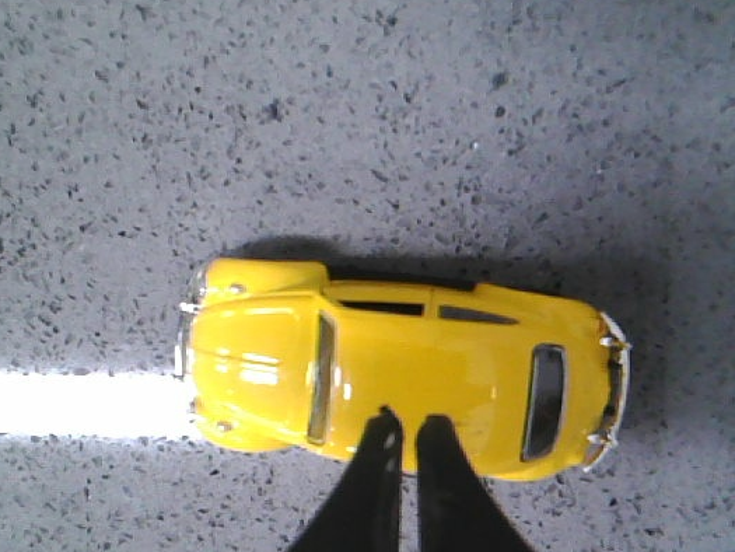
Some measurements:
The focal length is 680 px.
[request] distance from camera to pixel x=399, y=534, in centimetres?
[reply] 9.6 cm
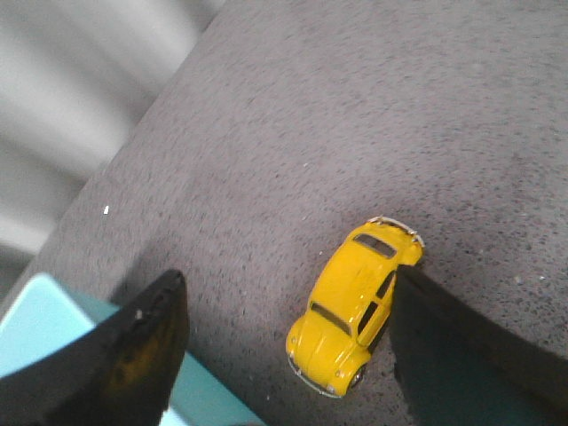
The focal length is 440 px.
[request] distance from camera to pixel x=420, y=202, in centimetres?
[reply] 29.3 cm
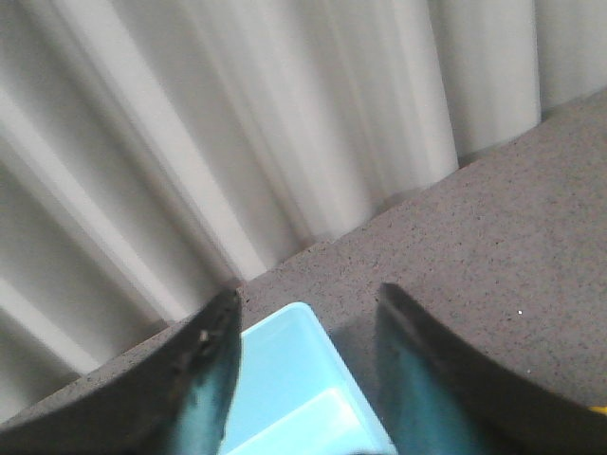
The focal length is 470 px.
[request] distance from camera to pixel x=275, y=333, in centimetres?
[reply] 33.7 cm
